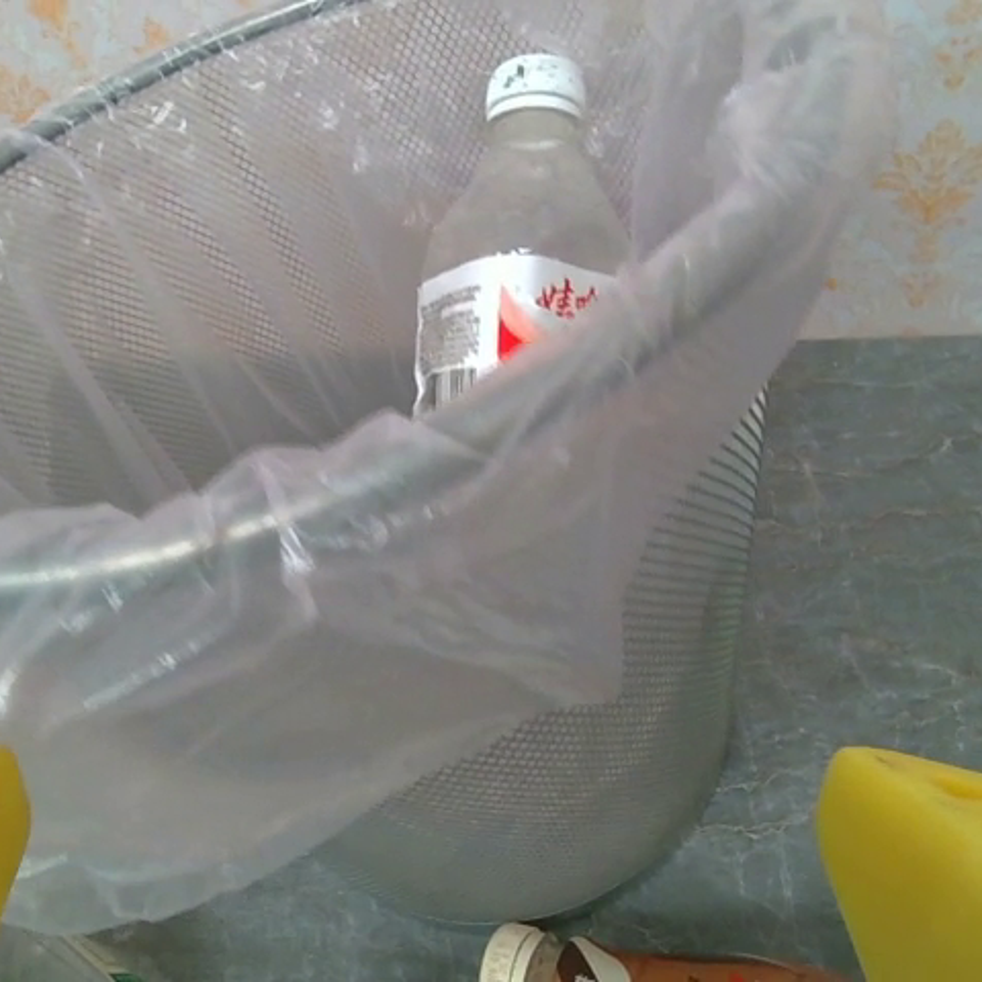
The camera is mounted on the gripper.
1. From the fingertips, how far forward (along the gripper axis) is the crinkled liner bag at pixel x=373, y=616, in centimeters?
2.4 centimeters or so.
